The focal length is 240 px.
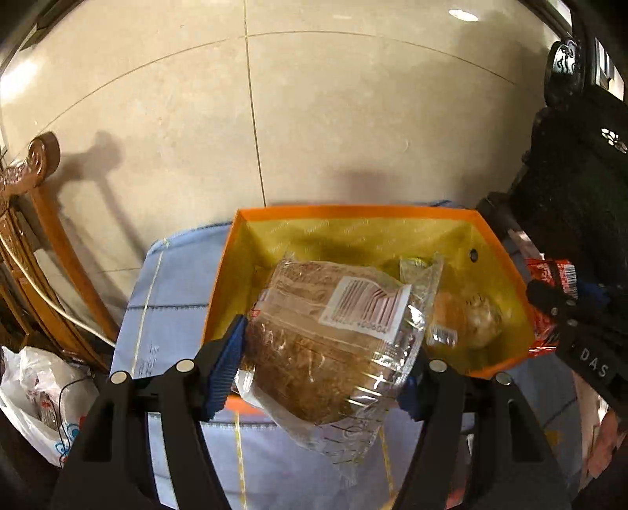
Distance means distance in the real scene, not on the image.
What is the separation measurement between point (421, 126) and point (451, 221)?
15.4 centimetres

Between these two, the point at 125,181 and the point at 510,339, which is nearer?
the point at 510,339

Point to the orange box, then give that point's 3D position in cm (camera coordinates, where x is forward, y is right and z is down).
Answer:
(224, 283), at (23.6, -8.9, 2.1)

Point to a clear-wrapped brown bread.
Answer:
[330,345]

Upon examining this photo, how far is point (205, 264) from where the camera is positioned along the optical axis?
14.59 inches

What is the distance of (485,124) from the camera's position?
28.5 centimetres

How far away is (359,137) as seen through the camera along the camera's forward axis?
313mm

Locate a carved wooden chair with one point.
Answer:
(35, 204)

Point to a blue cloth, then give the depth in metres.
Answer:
[173, 283], 0.349 metres

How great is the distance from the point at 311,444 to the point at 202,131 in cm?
36.6

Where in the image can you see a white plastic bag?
(43, 392)

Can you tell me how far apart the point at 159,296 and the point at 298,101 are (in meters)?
0.36

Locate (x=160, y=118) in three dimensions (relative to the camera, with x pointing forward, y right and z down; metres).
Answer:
(0.254, -0.218, -0.208)

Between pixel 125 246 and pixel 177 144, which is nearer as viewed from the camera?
pixel 177 144

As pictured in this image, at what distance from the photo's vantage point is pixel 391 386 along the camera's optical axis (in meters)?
0.07

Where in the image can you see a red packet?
[550, 275]

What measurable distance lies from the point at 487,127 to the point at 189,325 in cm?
58.1

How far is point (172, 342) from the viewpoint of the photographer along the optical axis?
285mm

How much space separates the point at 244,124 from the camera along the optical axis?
28.7 cm

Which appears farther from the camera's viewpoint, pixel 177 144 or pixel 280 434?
pixel 177 144

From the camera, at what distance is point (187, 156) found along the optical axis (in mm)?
307

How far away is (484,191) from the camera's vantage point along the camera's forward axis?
15.41 inches

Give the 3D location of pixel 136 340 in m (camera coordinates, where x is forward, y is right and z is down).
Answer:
(0.282, -0.267, 0.119)
